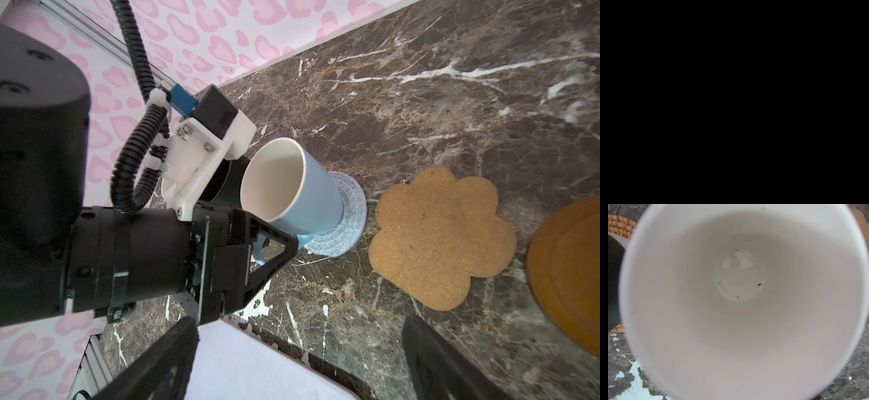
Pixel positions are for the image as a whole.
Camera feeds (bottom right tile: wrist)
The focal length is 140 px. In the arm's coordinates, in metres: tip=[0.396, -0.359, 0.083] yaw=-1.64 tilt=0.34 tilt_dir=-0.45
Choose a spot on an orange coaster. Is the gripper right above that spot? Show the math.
Orange coaster: pixel (609, 223)
Spot straight below the gripper: (739, 323)
Error right in the picture ≈ -0.119 m
Error up in the picture ≈ 0.099 m
Picture right, in the arm's axes = (cos(yaw), sin(yaw)) = (cos(-1.64), sin(-1.64)) = (-0.069, -0.998)
Picture up, in the arm's axes = (-sin(yaw), cos(yaw)) = (0.998, -0.069)
Move = error right · picture right + error up · picture up = -0.119 · (-0.069, -0.998) + 0.099 · (0.998, -0.069) = (0.107, 0.112) m
Goal = tip + move = (0.396, -0.359) + (0.107, 0.112) = (0.503, -0.247) m
Distance to move = √(0.107² + 0.112²) = 0.155 m
Lined up (within 0.02 m)? 0.155 ≥ 0.02, so no
